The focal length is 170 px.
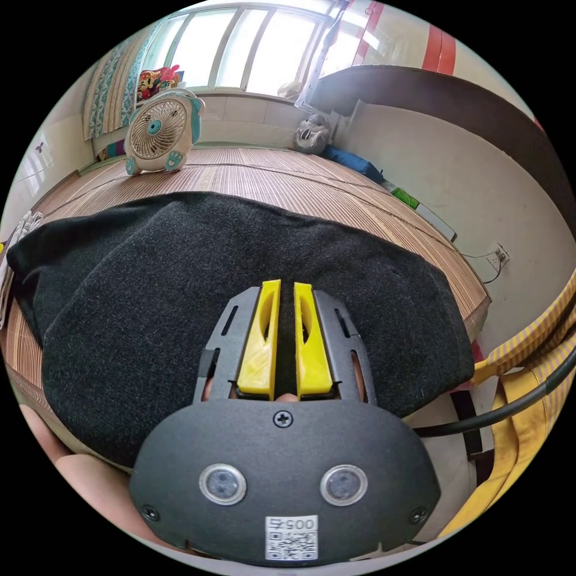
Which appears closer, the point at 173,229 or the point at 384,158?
the point at 173,229

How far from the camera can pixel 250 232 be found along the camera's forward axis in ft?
0.729

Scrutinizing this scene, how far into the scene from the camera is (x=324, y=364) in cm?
6.9

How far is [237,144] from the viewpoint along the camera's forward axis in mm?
1119

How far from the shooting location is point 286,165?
2.167 feet

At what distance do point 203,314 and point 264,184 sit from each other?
1.306 feet

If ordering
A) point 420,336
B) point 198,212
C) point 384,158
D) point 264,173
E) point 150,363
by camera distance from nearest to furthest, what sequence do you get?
point 150,363
point 420,336
point 198,212
point 264,173
point 384,158

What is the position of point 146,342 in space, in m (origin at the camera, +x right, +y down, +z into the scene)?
(-0.129, 0.047, 0.115)

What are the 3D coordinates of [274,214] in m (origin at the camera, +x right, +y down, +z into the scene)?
(-0.025, -0.122, 0.253)

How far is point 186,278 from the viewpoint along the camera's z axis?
0.532 feet

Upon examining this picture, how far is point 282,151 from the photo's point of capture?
1048 millimetres

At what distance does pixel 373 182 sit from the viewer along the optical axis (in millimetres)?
928

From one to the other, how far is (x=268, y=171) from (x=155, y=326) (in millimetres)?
590

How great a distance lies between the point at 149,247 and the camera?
0.176 metres

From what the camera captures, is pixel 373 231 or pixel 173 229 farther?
pixel 373 231

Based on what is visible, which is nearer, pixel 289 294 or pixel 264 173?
pixel 289 294

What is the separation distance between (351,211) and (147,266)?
448 mm

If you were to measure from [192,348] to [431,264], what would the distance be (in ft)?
1.378

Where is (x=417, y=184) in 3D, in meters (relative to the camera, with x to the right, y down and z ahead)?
(0.885, -0.736, 0.825)

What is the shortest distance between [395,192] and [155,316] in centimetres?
145.8

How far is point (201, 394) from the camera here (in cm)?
5.4

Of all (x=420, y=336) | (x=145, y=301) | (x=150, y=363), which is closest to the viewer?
(x=150, y=363)

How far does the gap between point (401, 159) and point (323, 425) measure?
1546 mm
